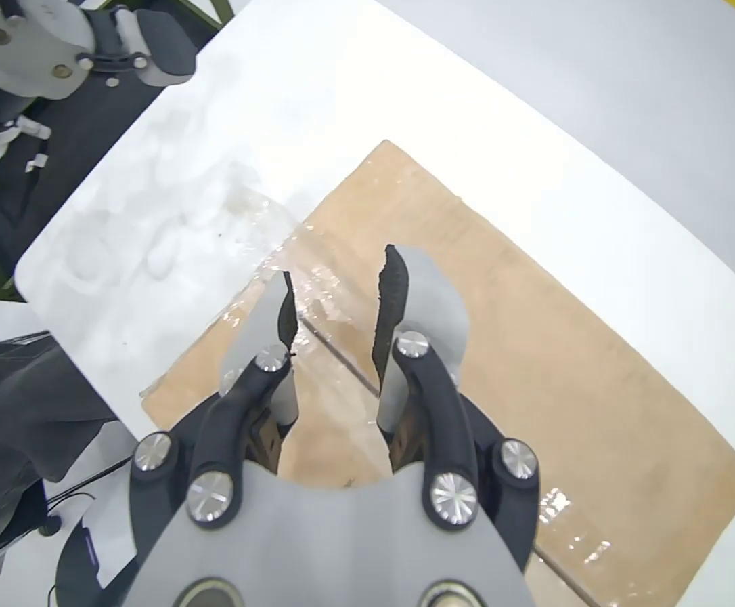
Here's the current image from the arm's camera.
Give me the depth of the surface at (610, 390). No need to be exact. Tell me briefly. Around 8 inches.
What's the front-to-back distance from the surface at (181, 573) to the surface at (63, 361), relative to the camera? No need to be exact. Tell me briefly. Estimated 16 inches.
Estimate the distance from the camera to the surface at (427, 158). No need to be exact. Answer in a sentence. The depth is 14 inches.
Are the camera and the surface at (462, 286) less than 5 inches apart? No
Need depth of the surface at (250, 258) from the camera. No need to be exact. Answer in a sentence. Its depth is about 14 inches.
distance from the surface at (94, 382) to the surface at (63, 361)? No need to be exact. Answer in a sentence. It's about 6 inches.
